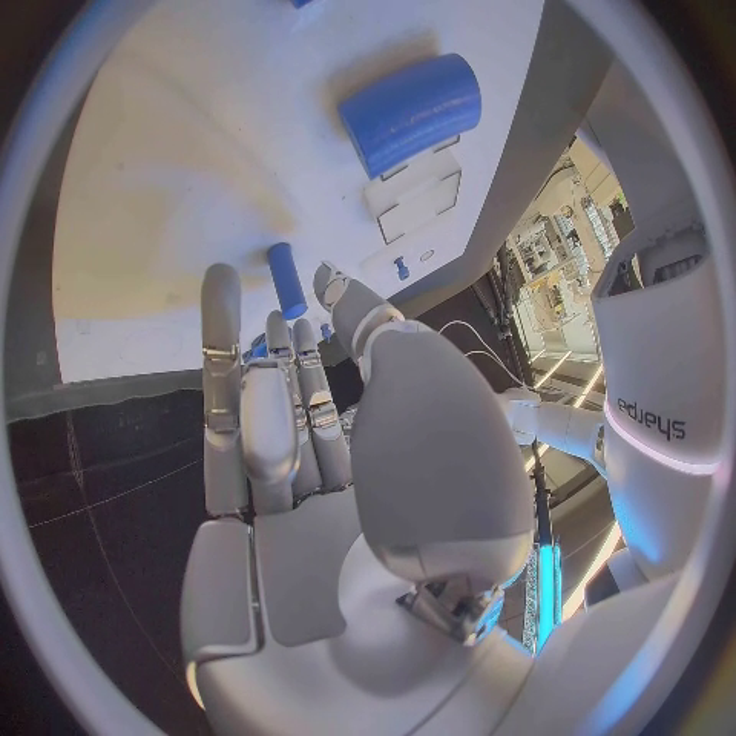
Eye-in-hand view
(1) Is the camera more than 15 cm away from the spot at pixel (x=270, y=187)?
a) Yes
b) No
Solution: b
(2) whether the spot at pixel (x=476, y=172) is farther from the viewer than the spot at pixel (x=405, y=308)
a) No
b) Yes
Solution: a
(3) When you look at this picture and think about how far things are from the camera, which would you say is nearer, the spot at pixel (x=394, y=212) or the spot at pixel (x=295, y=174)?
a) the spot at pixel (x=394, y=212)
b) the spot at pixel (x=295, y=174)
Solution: b
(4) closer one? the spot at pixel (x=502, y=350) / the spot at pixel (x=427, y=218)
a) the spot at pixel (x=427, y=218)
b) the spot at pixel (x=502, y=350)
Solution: a
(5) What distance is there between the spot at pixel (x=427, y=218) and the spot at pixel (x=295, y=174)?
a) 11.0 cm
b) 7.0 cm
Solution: a
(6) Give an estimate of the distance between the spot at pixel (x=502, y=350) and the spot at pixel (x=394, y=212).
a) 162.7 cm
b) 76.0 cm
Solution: b
